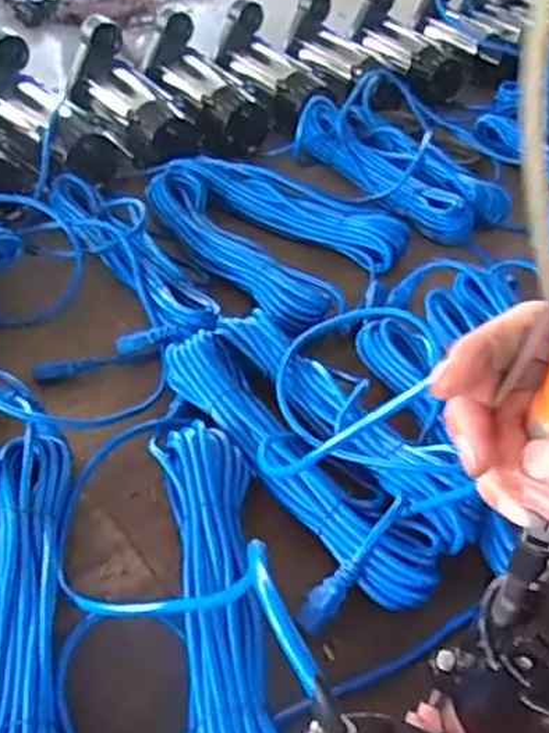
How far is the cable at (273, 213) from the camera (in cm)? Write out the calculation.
Endpoints: (150, 179), (390, 269)
True span ≈ 32.7 cm
Span in pixels = √((390 − 150)² + (269 − 179)²) = 256 px
Focal length ≈ 790 px
Distance = focal length × true span ÷ span in pixels = 790 × 32.7 ÷ 256 = 100.9 cm
